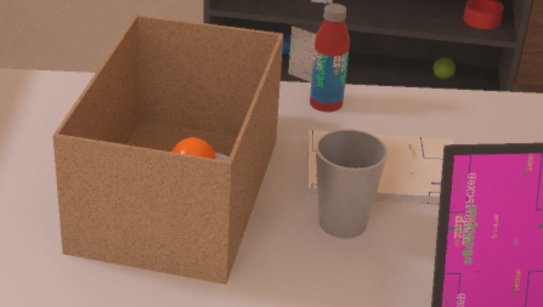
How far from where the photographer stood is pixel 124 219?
1132 mm

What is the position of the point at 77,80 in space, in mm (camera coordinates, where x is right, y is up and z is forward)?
(-294, 111, 1508)

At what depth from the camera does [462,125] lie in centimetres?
145.9

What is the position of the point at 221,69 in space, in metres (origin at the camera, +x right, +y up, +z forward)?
(-0.067, 0.112, 1.345)

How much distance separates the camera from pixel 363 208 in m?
1.210

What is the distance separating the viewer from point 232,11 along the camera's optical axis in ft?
9.680

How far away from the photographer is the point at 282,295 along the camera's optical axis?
1.147 metres

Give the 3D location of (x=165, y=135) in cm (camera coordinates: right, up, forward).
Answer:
(-14.7, 2.5, 139.4)

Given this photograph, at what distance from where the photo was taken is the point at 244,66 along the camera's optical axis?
4.381ft

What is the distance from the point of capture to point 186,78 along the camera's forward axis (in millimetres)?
1364

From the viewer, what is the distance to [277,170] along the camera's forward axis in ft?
4.414

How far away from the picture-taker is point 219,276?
1.151 meters
